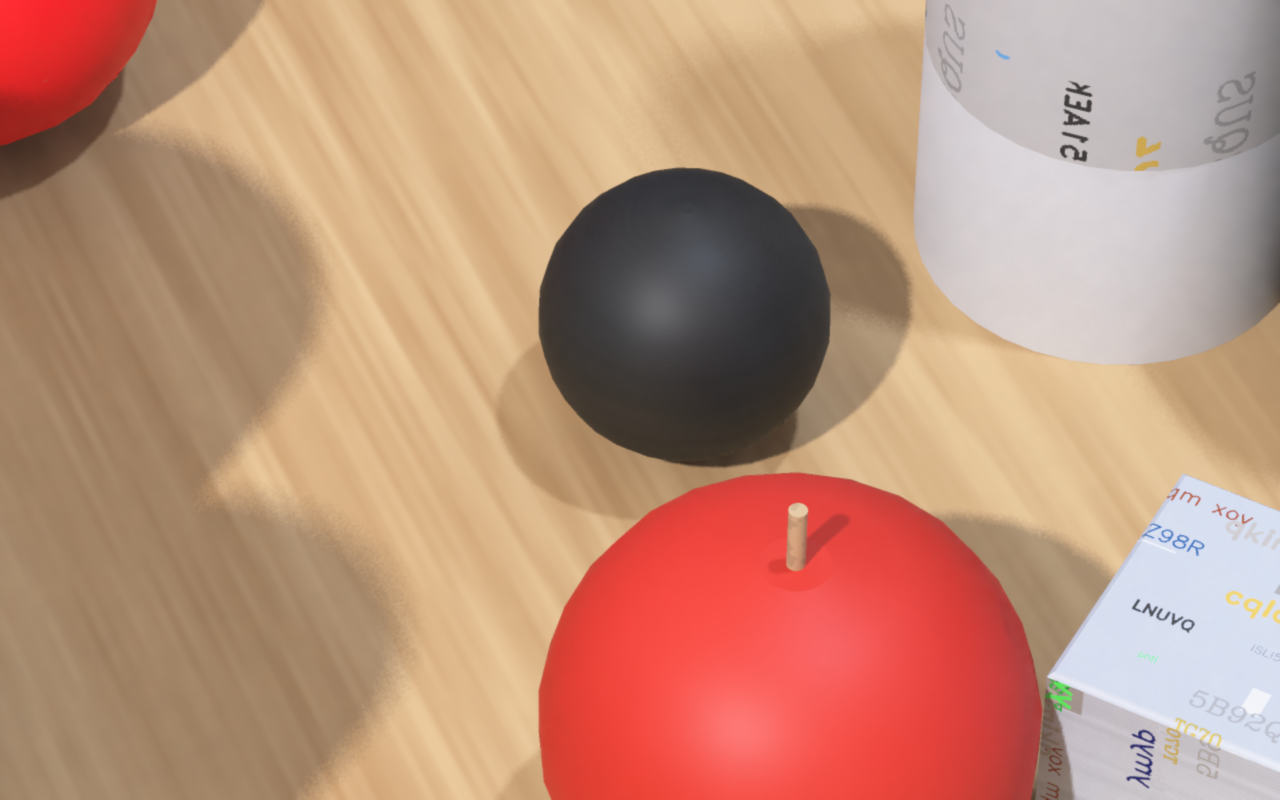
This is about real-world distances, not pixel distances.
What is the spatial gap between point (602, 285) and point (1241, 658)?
113mm

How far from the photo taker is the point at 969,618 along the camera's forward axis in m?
0.708

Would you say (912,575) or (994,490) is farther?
(994,490)

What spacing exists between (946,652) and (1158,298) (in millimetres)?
122

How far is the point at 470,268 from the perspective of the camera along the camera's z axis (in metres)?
0.831

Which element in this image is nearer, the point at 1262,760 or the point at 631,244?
the point at 1262,760

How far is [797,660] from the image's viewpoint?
696 mm

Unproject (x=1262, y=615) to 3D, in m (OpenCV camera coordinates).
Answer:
(0.083, 0.029, 0.728)

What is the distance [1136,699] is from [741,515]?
0.058 m

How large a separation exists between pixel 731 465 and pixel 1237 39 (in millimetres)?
98

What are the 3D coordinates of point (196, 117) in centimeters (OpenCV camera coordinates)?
(-7.0, -4.4, 85.4)

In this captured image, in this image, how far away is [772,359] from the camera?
0.778 metres

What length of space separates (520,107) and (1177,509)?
0.523 feet

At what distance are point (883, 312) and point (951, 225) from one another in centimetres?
1.8

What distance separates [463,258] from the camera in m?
0.833

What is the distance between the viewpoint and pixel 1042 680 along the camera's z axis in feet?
2.538

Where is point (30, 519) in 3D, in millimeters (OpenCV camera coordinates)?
(-89, 17, 794)

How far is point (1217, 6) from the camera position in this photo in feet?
2.520

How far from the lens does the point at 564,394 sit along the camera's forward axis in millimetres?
790

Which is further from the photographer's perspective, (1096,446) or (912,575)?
(1096,446)

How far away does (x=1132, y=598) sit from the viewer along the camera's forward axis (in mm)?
730
